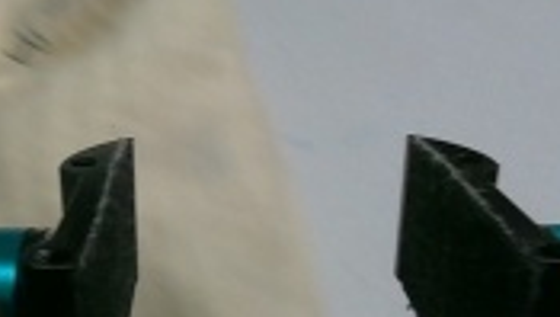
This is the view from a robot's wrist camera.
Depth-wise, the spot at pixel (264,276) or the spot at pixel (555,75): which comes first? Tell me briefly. It looks like the spot at pixel (264,276) is nearer.
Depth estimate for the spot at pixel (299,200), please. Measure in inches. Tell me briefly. Somewhere near 9.4 in.
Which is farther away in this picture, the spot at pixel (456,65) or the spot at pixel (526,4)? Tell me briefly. The spot at pixel (526,4) is further away.
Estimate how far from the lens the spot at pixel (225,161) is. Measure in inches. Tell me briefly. Around 9.4 in.
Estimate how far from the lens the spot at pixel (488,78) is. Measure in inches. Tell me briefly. Looks like 12.3 in.
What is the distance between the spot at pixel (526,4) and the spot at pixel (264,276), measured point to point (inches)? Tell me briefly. Approximately 8.7 in.
